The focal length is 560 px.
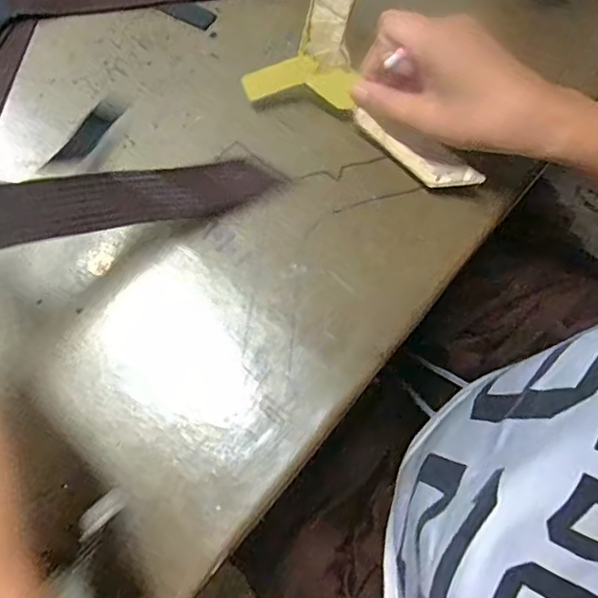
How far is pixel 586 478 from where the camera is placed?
23.7cm

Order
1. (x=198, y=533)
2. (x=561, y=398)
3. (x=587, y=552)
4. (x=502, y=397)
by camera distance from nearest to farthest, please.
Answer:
(x=587, y=552)
(x=561, y=398)
(x=198, y=533)
(x=502, y=397)

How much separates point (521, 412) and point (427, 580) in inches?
3.85

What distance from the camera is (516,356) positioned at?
0.497m

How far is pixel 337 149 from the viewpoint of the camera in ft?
1.234

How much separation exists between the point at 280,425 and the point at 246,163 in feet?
0.545

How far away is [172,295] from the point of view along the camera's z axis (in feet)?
1.155

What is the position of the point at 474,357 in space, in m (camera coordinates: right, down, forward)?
(0.149, 0.047, 0.498)

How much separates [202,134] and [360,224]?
124mm

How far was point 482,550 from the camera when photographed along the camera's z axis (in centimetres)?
24.2

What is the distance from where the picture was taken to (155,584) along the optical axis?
30.6 cm

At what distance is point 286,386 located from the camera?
0.343 meters

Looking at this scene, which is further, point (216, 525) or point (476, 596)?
point (216, 525)

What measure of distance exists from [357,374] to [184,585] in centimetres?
14.2

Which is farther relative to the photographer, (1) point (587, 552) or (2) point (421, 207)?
(2) point (421, 207)

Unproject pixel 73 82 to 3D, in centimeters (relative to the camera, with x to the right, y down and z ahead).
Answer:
(-15.9, -15.3, 37.4)

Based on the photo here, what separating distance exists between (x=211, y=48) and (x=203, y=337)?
0.209m

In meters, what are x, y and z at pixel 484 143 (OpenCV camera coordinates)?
(0.107, -0.091, 0.320)

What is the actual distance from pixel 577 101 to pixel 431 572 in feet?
0.829

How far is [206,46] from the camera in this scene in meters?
0.388

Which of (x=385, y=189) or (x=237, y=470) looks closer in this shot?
(x=237, y=470)

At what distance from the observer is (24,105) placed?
36.6cm

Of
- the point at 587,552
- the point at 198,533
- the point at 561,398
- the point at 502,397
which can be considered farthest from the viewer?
the point at 502,397
